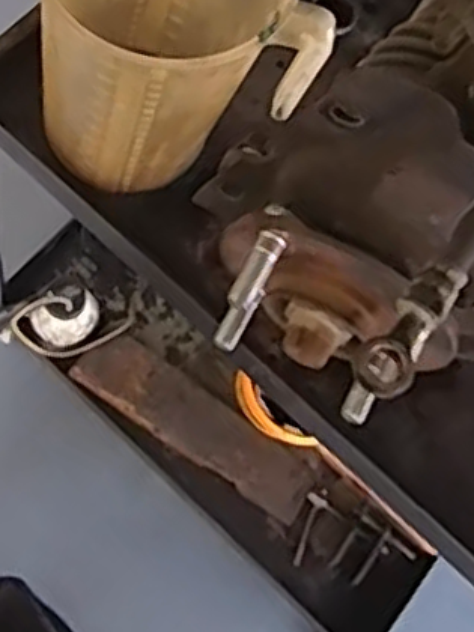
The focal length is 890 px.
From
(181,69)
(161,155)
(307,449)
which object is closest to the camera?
(181,69)

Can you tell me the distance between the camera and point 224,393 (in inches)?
62.35

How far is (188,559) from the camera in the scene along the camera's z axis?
5.260ft

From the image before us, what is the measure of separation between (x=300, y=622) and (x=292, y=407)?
2.862 feet

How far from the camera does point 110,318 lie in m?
1.56

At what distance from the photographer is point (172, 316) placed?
1598mm

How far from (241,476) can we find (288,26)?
0.99 m

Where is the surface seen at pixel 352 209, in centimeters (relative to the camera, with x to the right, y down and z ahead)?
(5.2, -4.9, 41.4)

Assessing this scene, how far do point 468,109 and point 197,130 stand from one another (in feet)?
1.23

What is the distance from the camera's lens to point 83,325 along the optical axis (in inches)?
59.22

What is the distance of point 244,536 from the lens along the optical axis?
156.3 centimetres

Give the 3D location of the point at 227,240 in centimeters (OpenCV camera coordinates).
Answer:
(-0.5, -3.8, 44.4)

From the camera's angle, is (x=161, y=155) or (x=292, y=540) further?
(x=292, y=540)

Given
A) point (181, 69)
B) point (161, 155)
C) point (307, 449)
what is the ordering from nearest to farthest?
point (181, 69) < point (161, 155) < point (307, 449)

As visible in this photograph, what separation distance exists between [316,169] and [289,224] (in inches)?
1.43

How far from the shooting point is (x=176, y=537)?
5.276 ft

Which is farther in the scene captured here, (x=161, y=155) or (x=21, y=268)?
(x=21, y=268)

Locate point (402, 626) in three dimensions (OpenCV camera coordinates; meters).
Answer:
(0.240, 0.455, 1.514)

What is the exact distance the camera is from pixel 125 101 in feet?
2.14

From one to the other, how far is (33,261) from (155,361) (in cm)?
27.3

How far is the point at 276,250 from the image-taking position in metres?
0.41

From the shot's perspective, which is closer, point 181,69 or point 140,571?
point 181,69

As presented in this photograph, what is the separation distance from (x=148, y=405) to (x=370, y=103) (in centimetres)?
117.4
